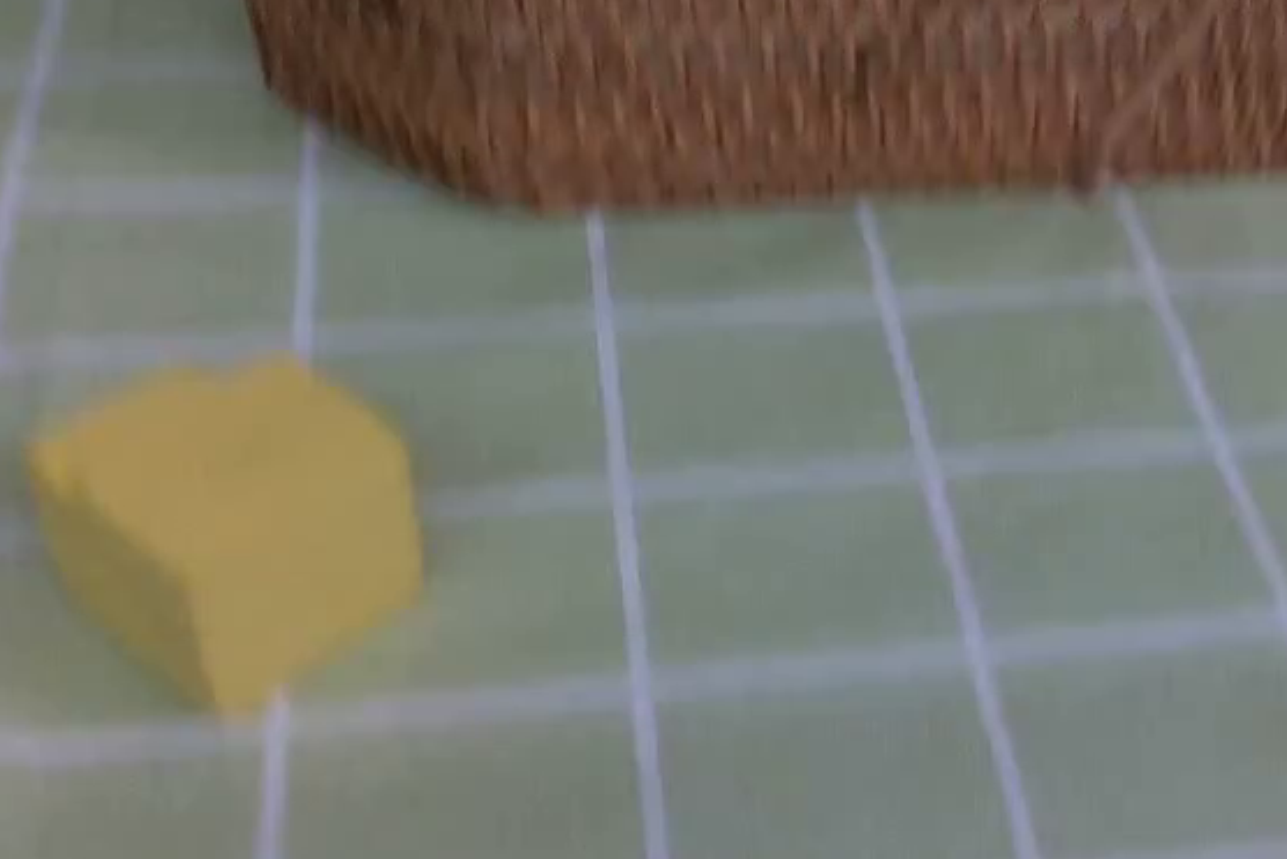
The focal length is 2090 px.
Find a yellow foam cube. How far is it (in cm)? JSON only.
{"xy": [225, 487], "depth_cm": 26.7}
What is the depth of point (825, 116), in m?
0.359
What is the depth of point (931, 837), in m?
0.274
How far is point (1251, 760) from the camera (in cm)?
28.8
